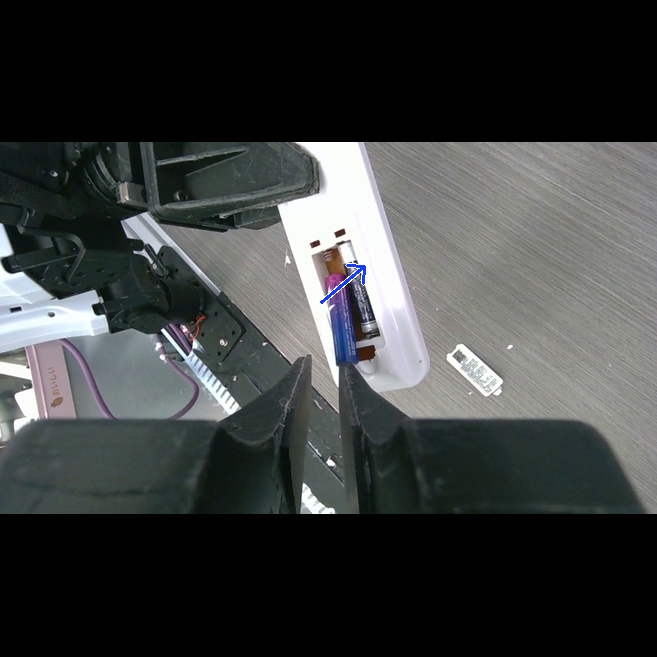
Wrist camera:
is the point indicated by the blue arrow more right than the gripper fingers yes
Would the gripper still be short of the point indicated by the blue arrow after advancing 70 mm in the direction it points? no
